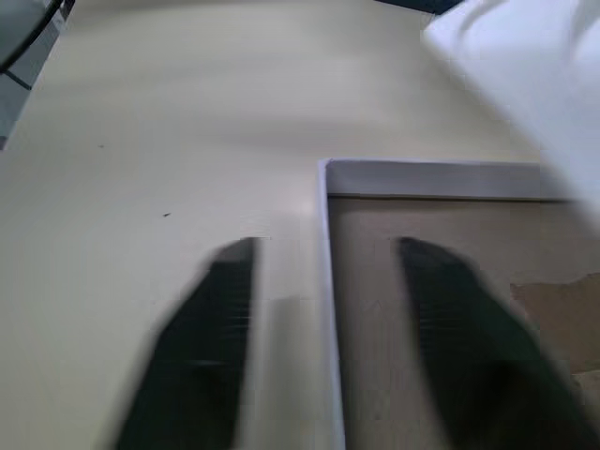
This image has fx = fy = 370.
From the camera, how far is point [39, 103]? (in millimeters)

About 172 mm.

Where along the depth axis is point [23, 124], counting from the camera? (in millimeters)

About 164 mm.

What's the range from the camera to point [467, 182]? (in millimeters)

About 145 mm.

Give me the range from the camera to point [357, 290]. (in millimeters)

About 121 mm.

